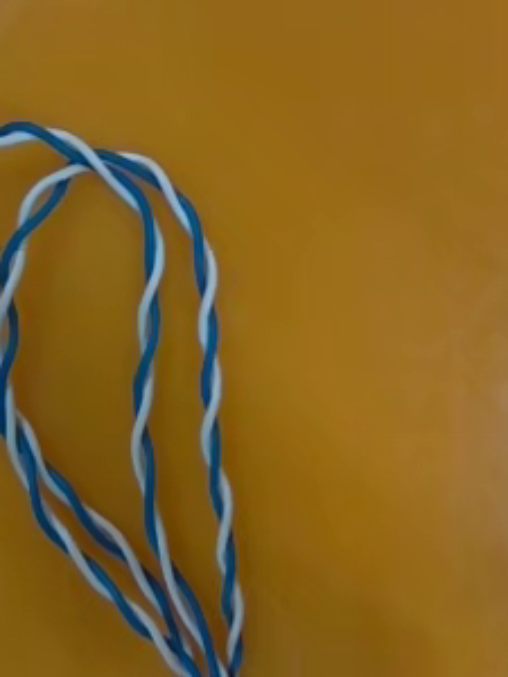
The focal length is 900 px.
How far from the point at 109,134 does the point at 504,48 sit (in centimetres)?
4.7

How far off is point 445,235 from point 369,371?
0.02 m

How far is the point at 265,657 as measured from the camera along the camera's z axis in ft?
0.39

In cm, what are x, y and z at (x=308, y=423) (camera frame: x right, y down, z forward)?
(0.7, 1.1, 11.2)

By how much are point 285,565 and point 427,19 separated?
0.07 meters

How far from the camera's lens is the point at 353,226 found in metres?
0.11

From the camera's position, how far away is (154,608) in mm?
116

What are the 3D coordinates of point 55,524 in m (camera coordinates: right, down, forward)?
(-0.025, 0.024, 0.113)

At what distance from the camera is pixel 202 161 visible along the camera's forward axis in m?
0.11

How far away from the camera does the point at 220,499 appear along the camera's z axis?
0.11 meters

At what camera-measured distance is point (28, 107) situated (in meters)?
0.10

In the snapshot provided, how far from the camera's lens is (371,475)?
11.4cm

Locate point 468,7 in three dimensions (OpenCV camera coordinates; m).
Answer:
(0.025, -0.038, 0.103)

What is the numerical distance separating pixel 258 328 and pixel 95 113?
31 millimetres

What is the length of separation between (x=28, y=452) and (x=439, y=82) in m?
0.07

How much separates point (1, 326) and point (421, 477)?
0.06 m

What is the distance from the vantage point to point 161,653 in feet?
0.38

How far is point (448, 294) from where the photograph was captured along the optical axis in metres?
0.11
